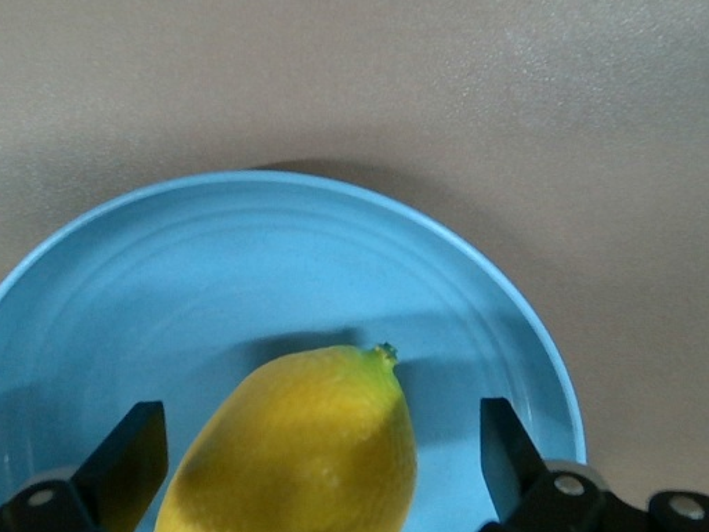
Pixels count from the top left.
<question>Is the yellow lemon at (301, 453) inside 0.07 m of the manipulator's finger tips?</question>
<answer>Yes.</answer>
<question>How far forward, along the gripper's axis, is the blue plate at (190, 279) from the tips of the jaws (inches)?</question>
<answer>0.6 in.</answer>
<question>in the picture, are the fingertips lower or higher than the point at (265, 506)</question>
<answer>Higher.</answer>
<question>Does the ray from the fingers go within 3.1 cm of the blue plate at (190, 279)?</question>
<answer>No.</answer>
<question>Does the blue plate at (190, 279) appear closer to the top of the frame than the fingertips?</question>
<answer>Yes.</answer>
